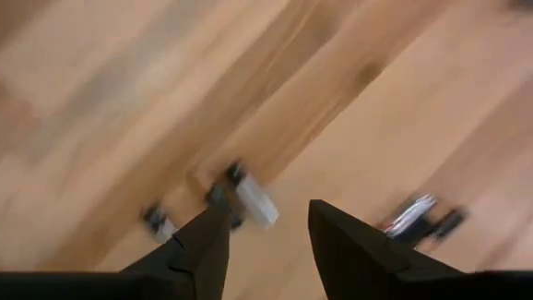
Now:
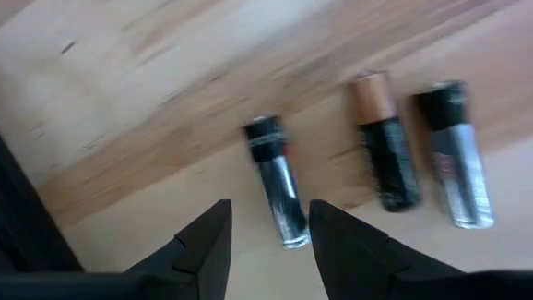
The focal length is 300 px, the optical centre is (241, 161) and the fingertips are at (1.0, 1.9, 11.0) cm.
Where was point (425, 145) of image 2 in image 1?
[235, 194]
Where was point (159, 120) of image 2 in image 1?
[90, 223]
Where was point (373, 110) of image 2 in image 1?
[203, 186]
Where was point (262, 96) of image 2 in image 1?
[145, 193]
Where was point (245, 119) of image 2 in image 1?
[140, 210]
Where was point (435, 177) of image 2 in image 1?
[246, 208]
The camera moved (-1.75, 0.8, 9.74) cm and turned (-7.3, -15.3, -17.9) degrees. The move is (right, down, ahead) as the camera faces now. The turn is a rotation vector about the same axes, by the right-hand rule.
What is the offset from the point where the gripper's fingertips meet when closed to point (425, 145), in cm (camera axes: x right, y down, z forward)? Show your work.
In image 1: (235, 194)
Lens distortion: small
With the camera's turn undone = (235, 194) rotated by (7.3, 15.3, 17.9) degrees = (311, 166)
Disparity in x = 311 - 425 = -114 px
Pixels from centre = 311 - 241 = 70 px
Depth = (focal length * move right - pixels from centre * move ahead) / disparity = (300 * (-1.75) - 70 * 9.74) / (-114) = (-525 - 681.8) / (-114) = -1206.8 / (-114) = 10.6 cm
Right of the camera = (x - centre x) * depth / focal length = (425 - 241) * 10.6 / 300 = 6.5 cm
Down from the camera = (y - centre y) * depth / focal length = (145 - 161) * 10.6 / 300 = -0.6 cm
Offset = (right, down, depth) - fingertips = (6.5, -0.6, 10.6) - (1.0, 1.9, 11.0) = (5.5, -2.5, -0.4) cm
Between the fingers? no
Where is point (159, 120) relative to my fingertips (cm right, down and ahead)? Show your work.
In image 1: (90, 223)
Lens distortion: small
With the camera's turn undone = (90, 223) rotated by (7.3, 15.3, 17.9) degrees = (176, 148)
Disparity in y = 148 - 120 = 28 px
Pixels from centre = 148 - 161 = -13 px
Depth = (focal length * move down - pixels from centre * move ahead) / disparity = (300 * 0.8 - (-13) * 9.74) / 28 = (240 - (-126.62)) / 28 = 366.62 / 28 = 13.1 cm
Right of the camera = (x - centre x) * depth / focal length = (159 - 241) * 13.1 / 300 = -3.6 cm
Down from the camera = (y - centre y) * depth / focal length = (120 - 161) * 13.1 / 300 = -1.8 cm
Offset = (right, down, depth) - fingertips = (-3.6, -1.8, 13.1) - (1.0, 1.9, 11.0) = (-4.6, -3.7, 2.1) cm
Between the fingers? no
